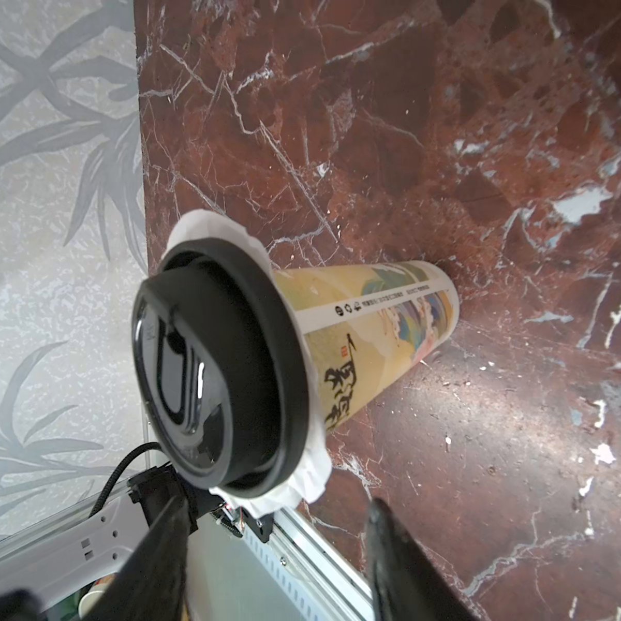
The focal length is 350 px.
[request] hmm, the black lid at 218,352... left of my hand or right?
(1) left (2) right
[reply] 1
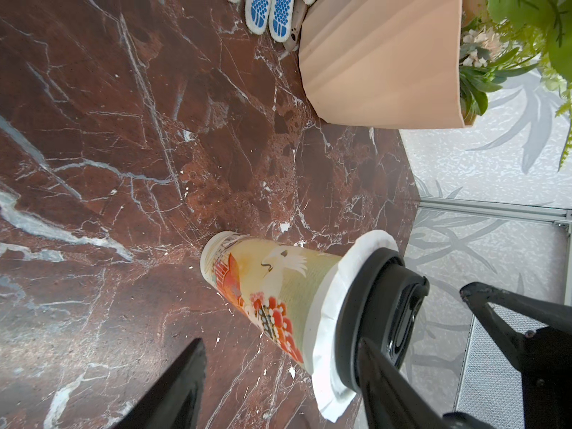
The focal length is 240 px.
[request] hmm, the black lid at 386,292... left of my hand or right?
(1) left (2) right
[reply] 2
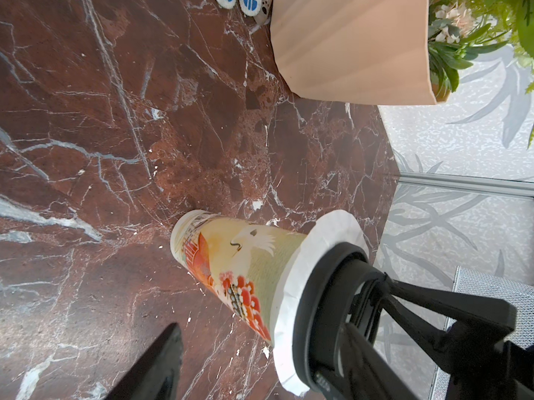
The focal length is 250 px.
[request] hmm, the cup at 236,254... left of my hand or right?
(1) right (2) left
[reply] 2
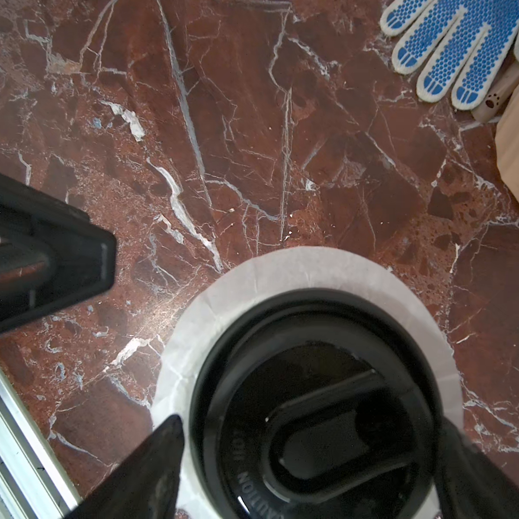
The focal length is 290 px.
[request] hmm, the blue-dotted work glove at 470,29... left of my hand or right?
(1) left (2) right
[reply] 2
